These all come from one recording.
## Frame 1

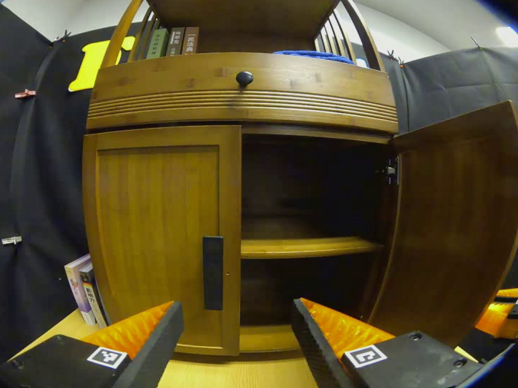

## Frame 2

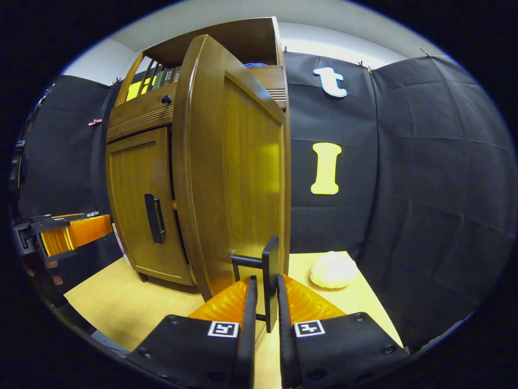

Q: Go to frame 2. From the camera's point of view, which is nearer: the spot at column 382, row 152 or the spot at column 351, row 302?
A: the spot at column 351, row 302
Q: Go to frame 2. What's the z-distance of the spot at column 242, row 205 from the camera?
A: 13.3 centimeters
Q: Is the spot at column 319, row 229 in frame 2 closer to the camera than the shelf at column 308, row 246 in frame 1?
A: no
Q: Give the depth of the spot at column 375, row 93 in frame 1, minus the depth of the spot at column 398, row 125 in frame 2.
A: -6.5 centimeters
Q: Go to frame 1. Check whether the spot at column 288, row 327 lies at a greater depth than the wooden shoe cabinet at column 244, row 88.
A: yes
